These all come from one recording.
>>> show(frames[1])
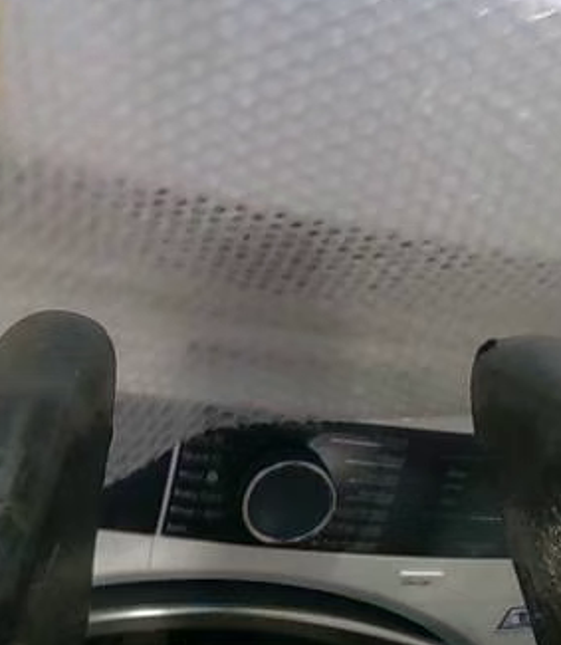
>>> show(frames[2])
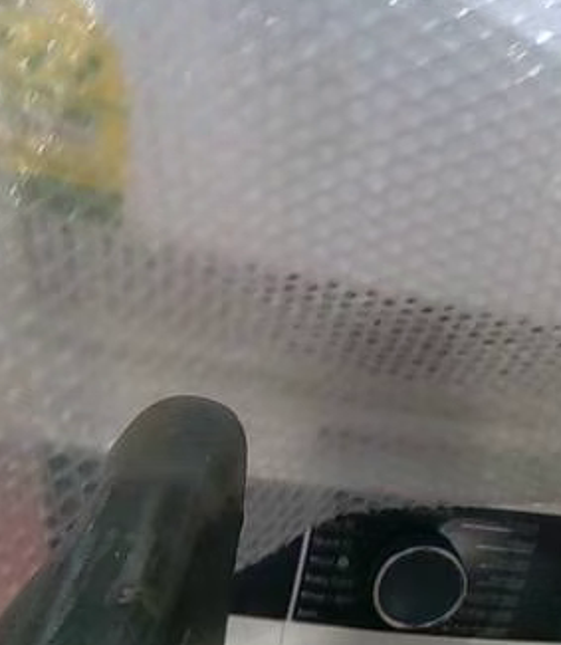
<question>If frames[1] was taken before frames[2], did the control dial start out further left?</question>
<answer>yes</answer>
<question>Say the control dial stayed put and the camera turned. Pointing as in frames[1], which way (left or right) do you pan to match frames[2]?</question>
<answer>left</answer>
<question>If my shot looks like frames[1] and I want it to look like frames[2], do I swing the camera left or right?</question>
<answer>left</answer>
